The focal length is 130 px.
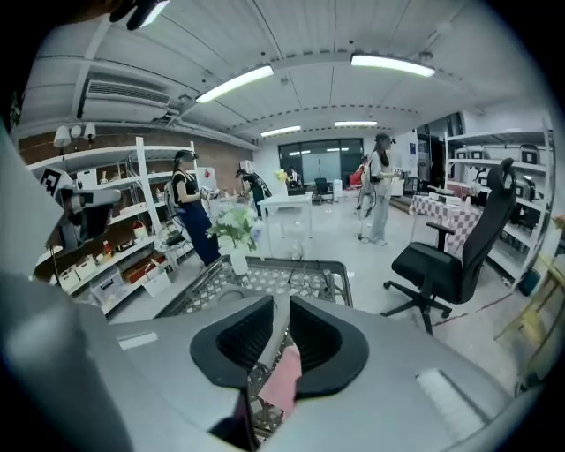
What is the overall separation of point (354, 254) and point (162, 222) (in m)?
3.072

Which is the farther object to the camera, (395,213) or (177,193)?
(395,213)

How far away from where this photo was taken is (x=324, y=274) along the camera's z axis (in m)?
0.495

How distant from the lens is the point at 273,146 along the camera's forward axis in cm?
476.8

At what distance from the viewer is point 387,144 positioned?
1.260m

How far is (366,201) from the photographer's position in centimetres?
173.8

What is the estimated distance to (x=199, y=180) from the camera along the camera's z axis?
7.341 feet

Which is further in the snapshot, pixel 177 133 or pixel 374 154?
pixel 177 133

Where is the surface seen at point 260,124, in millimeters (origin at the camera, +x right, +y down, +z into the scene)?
(-614, -2983, 3197)

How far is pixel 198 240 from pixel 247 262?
1209 mm

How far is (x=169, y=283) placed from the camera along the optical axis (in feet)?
4.578

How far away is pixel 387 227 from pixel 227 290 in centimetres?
291.5

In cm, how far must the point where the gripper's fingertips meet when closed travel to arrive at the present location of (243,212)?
32.6

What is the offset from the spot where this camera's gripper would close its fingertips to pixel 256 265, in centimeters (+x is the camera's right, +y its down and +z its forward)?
(-11.7, 12.2, 50.9)

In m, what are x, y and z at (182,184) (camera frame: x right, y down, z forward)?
(-1.095, -0.488, 1.216)

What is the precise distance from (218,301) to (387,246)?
218.0 cm

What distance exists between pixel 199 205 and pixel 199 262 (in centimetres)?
98.6

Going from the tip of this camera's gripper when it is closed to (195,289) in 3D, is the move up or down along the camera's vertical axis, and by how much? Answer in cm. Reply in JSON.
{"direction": "down", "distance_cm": 20.3}

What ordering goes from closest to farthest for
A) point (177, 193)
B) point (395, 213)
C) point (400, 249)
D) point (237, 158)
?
1. point (177, 193)
2. point (400, 249)
3. point (395, 213)
4. point (237, 158)

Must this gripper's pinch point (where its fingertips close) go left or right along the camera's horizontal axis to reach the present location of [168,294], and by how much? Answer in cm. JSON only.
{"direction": "left", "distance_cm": 140.3}

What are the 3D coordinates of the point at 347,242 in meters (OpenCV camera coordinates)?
(1.021, 0.216, 1.965)

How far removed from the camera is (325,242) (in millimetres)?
2073

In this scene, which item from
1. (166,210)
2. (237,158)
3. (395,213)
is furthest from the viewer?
(237,158)

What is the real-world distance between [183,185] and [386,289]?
2342 mm

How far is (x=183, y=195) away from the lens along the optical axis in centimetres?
124.5

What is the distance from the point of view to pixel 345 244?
190.1cm
